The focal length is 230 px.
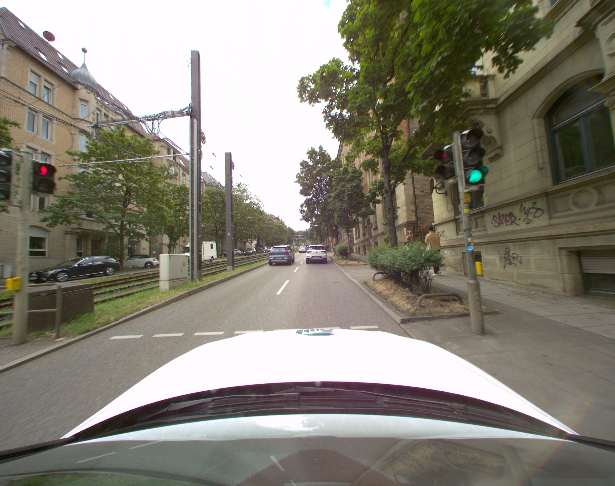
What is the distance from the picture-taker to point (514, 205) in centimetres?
607

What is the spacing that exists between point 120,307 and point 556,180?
34.7 ft

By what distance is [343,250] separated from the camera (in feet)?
55.7

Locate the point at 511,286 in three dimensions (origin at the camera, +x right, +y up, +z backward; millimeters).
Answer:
(5254, -1155, -6057)

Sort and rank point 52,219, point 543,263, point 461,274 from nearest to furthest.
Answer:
point 543,263 < point 461,274 < point 52,219

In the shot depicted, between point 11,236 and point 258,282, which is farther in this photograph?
point 11,236

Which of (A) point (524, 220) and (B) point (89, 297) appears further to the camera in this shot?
(A) point (524, 220)

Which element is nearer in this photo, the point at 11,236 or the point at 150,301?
the point at 150,301

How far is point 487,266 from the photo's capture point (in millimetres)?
7104

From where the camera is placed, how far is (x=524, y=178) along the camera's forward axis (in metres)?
5.76

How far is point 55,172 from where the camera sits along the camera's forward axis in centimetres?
425

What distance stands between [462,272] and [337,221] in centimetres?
928

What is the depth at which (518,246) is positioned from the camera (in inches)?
235

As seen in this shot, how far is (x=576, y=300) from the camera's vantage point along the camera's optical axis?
4501mm

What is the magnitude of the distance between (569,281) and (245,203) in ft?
154

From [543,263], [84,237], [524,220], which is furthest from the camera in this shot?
[84,237]

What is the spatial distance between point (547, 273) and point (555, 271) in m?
0.17

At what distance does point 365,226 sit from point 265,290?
17069 mm

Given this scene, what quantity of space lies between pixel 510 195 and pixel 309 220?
2011 centimetres

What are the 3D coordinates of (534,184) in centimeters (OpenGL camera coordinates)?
(531, 134, -549)

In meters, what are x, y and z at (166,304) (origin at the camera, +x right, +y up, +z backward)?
(-3.85, -1.64, -6.12)

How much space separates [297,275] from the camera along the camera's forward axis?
11585mm

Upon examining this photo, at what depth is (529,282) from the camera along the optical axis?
5713mm
